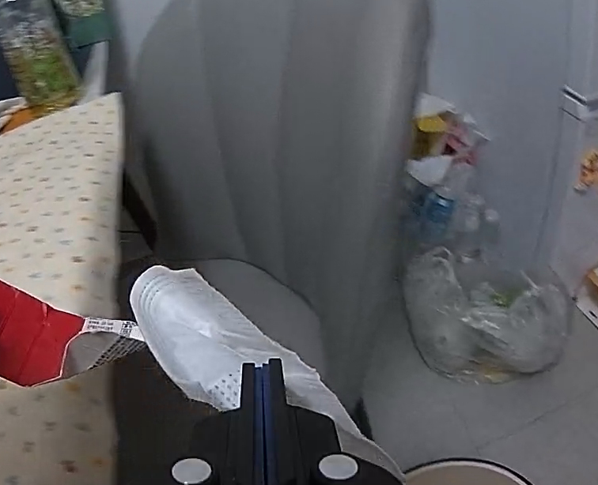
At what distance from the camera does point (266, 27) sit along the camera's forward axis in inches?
21.96

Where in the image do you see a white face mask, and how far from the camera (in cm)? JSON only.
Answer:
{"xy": [190, 318], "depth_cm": 15.5}

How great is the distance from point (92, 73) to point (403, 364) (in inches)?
34.79

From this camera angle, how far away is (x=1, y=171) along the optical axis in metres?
0.497

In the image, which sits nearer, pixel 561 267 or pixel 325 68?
pixel 325 68

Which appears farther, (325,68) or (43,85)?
(43,85)

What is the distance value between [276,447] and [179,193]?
0.668 m

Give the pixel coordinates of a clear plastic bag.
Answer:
[488, 316]

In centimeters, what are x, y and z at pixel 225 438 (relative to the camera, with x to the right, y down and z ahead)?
(-1.4, 4.0, 9.2)

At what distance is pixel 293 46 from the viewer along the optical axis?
534 millimetres

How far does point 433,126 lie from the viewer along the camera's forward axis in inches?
43.95

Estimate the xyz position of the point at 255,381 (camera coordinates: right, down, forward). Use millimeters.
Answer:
(-10, 33, 112)

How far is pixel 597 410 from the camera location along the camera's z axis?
88.8 cm

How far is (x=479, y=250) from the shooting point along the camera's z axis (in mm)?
1087

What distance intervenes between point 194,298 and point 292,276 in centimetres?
53.4

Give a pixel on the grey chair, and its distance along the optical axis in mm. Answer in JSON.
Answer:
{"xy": [293, 101], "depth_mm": 555}

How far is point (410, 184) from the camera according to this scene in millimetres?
1048

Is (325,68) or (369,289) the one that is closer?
(369,289)

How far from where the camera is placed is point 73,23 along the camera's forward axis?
2.763 ft

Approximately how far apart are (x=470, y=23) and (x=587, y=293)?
27.72 inches
